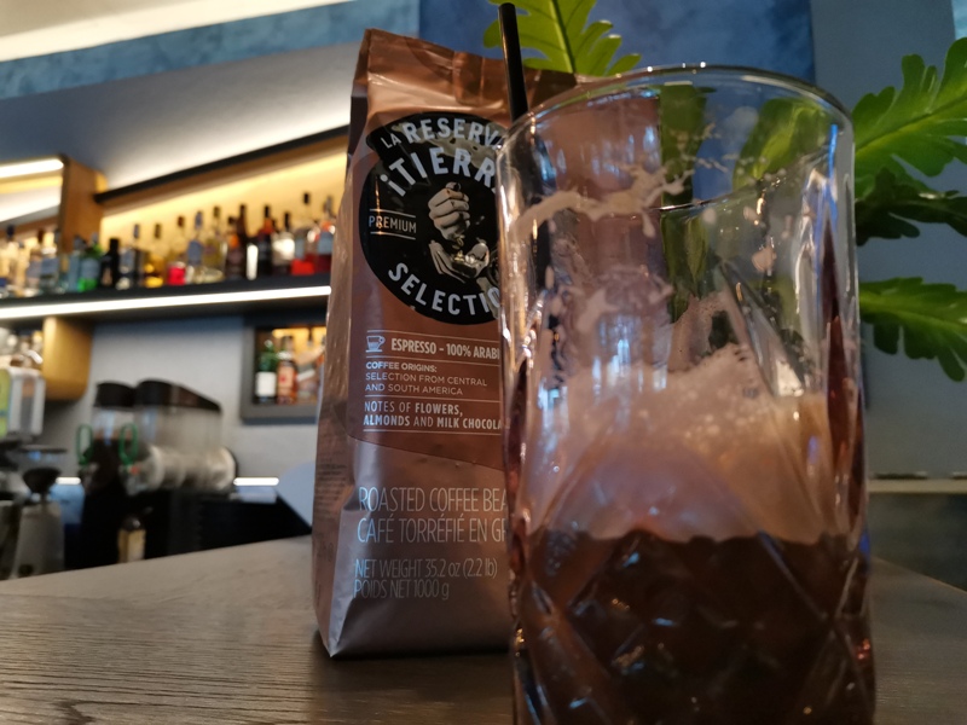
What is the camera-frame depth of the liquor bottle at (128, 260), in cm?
297.8
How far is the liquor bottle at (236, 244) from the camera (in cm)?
300.0
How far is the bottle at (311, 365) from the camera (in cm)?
298.0
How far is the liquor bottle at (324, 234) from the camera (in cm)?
292.0
